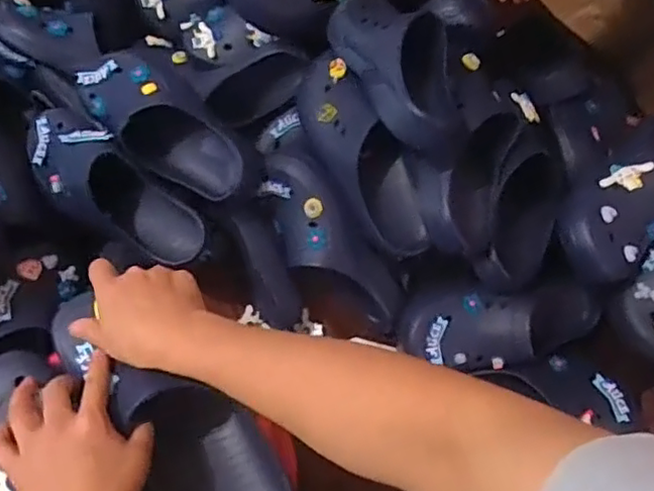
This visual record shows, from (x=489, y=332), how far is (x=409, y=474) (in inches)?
18.38

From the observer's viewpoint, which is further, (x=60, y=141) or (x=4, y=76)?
(x=4, y=76)

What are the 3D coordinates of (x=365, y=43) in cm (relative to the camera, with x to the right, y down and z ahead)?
(4.6, -23.9, 74.7)

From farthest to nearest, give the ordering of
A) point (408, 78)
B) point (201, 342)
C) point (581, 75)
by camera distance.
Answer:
point (581, 75)
point (408, 78)
point (201, 342)

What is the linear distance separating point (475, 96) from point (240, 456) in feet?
1.78

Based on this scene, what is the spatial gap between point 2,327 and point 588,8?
111.5 cm

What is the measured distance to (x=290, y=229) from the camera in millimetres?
837

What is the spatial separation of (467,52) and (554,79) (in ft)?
0.49

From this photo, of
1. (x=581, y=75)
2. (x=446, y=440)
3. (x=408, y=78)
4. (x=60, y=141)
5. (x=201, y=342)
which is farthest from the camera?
(x=581, y=75)

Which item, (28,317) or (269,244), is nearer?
(28,317)

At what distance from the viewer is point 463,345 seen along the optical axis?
81.9 cm

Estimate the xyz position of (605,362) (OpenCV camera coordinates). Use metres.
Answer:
(0.397, 0.166, 0.898)

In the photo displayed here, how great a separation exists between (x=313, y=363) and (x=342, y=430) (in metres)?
0.05

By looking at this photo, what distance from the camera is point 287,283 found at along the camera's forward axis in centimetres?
85.3

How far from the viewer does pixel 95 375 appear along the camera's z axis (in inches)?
20.24

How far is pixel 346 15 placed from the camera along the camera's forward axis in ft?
2.65

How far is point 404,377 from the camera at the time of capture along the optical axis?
39.7cm

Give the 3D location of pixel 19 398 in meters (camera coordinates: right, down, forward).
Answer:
(-0.248, 0.123, 0.508)

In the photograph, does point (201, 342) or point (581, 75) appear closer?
point (201, 342)

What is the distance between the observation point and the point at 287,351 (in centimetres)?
45.3

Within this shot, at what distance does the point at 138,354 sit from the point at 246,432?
129 mm

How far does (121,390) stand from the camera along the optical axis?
512mm

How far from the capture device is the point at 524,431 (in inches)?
13.46
